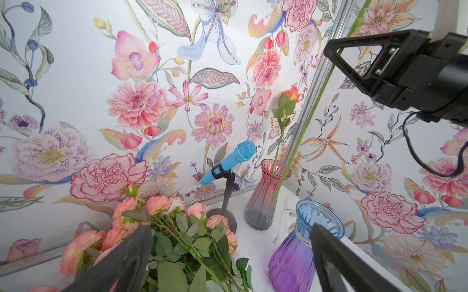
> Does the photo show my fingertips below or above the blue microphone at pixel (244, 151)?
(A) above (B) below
(B)
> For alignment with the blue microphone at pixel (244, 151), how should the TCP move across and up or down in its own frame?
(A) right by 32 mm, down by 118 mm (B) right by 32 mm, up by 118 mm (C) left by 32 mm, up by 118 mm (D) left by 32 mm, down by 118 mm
(A)
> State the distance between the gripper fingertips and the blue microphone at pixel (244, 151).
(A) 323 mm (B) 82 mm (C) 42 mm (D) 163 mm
(A)
